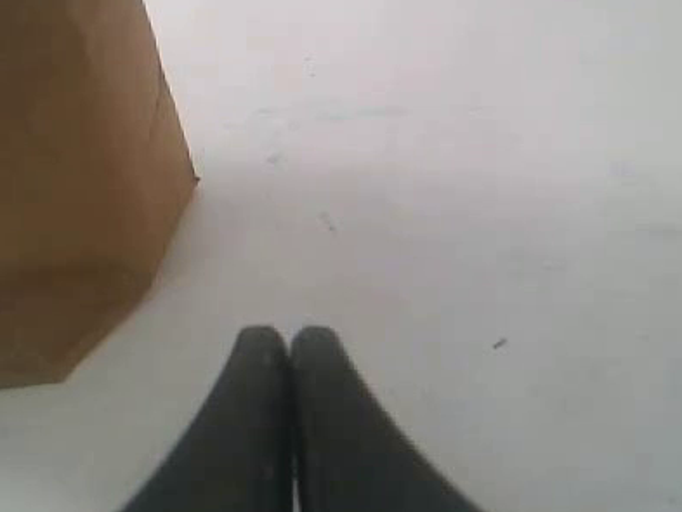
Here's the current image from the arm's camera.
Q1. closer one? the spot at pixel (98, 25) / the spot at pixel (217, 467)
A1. spot at pixel (217, 467)

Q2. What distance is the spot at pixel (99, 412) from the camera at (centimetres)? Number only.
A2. 33.1

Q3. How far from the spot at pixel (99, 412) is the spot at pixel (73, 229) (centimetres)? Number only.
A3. 7.2

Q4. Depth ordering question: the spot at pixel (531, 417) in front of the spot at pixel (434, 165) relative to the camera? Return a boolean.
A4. true

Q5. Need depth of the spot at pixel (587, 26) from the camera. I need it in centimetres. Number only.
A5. 57.9

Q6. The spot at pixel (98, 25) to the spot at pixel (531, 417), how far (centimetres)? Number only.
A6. 21.0

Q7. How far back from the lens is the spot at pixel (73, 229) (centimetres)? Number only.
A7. 31.3

